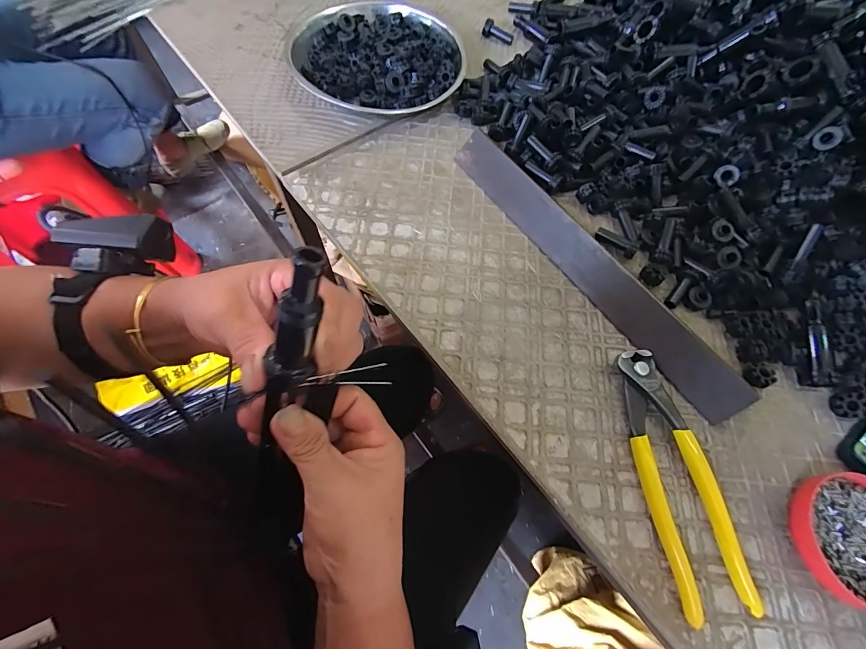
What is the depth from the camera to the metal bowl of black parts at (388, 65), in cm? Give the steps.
Edges: (288, 58), (465, 58)
Actual size parallel to the image plane ≈ 19.2 cm
Size in pixels = 465 − 288 = 177 px
Focal length ≈ 380 px
Depth = focal length × actual size / size in pixels = 380 × 19.2 / 177 = 41.2 cm
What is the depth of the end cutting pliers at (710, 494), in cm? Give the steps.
Edges: (649, 351), (747, 609)
Actual size parallel to the image plane ≈ 18.9 cm
Size in pixels = √((747 − 649)² + (609 − 351)²) = 276 px
Depth = focal length × actual size / size in pixels = 380 × 18.9 / 276 = 26.0 cm
